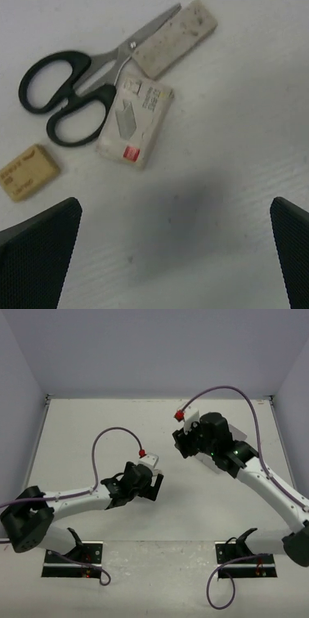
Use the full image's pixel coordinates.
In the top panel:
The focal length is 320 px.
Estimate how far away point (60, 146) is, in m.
0.204
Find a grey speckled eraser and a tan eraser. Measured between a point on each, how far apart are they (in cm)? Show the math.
Grey speckled eraser: pixel (176, 38), depth: about 19.5 cm
Tan eraser: pixel (27, 173), depth: about 19.2 cm
Offset in the image plane: about 12.2 cm
Depth offset = 19.5 - 19.2 = 0.3 cm
Total distance = sqrt(offset in the image plane^2 + depth offset^2) = sqrt(12.2^2 + 0.3^2) = 12.2 cm
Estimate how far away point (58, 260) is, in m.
0.126
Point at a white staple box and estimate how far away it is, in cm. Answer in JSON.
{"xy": [136, 120], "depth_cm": 19.0}
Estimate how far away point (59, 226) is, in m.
0.128
